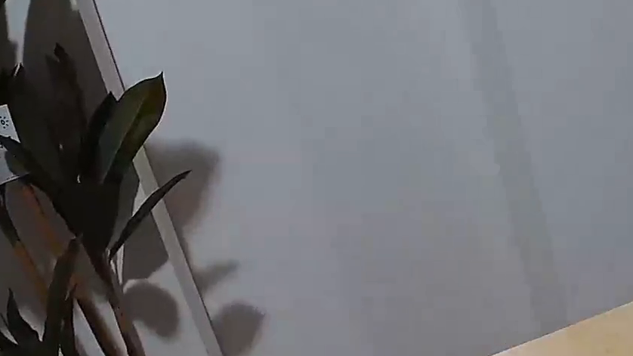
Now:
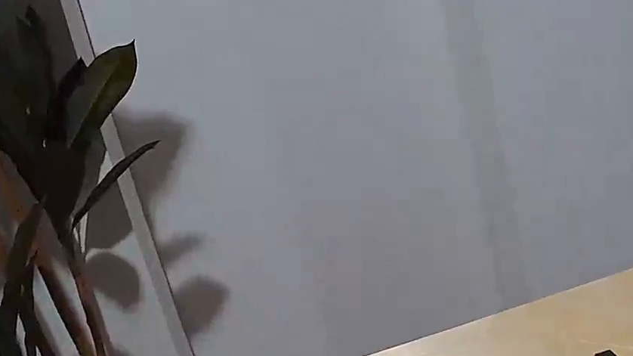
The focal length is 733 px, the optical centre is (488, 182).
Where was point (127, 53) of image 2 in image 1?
[156, 85]
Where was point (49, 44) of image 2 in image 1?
[78, 80]
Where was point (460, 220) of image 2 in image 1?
[492, 234]
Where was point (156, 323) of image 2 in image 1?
[195, 350]
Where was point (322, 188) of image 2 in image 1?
[354, 209]
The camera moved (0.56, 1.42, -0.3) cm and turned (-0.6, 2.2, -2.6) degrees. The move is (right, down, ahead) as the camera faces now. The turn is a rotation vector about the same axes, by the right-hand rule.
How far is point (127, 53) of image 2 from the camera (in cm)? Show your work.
Match in image 1: (156, 85)
Lens distortion: too large to triangulate
Estimated depth ≈ 129.0 cm
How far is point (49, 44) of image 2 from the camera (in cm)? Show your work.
Match in image 1: (78, 80)
Lens distortion: too large to triangulate
Estimated depth ≈ 129.6 cm
